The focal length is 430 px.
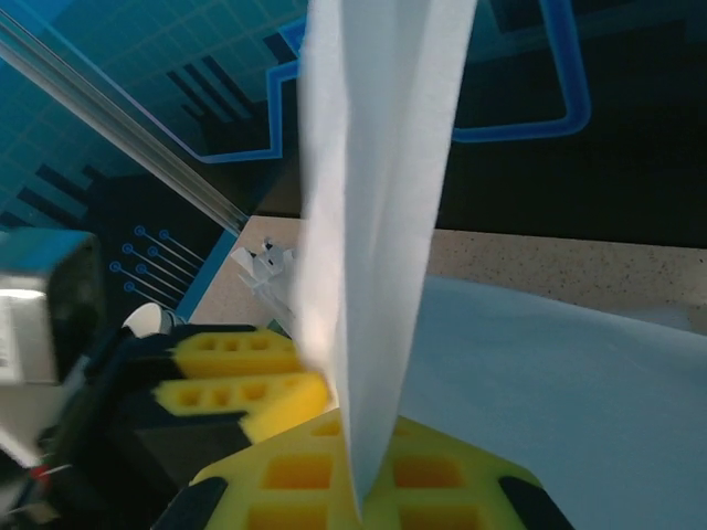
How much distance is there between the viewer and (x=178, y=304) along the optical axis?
0.826m

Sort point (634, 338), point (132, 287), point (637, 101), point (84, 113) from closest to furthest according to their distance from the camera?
1. point (637, 101)
2. point (634, 338)
3. point (84, 113)
4. point (132, 287)

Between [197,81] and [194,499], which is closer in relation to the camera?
[194,499]

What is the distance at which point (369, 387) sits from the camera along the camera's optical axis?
0.228ft

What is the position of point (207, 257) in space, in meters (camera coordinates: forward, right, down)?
(0.858, -0.294, -0.023)

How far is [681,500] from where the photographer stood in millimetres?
272

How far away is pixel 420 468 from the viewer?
7.1 centimetres

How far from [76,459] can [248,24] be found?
38.4 cm

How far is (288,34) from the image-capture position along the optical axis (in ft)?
1.251

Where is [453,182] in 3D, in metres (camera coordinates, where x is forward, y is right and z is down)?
(0.460, 0.105, -0.092)

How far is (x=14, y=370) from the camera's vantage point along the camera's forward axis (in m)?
0.136

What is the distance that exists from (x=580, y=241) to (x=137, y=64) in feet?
1.852

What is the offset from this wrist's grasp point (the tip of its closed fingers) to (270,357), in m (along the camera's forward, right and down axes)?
(0.090, -0.037, 0.003)

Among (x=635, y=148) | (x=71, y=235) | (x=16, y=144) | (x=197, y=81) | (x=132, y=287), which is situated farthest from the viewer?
(x=132, y=287)

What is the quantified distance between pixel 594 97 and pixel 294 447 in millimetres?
326

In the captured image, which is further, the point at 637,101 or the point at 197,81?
the point at 197,81

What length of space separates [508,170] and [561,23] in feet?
0.495

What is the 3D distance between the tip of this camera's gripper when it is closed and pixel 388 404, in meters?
0.026

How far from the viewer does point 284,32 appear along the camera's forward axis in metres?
0.381

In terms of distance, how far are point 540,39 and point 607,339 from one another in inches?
9.43

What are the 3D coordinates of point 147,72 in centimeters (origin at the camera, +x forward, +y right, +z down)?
(54.6, -26.5, -25.1)

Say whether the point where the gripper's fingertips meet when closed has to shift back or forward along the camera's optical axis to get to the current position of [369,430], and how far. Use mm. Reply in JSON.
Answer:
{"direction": "back", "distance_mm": 23}

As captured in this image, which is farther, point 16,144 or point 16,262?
point 16,144

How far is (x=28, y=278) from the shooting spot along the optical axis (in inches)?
4.99

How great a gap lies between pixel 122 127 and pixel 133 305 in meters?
0.303

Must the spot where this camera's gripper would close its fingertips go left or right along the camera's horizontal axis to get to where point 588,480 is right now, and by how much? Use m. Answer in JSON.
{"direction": "right", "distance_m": 0.165}

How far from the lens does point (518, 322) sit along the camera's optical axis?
402mm
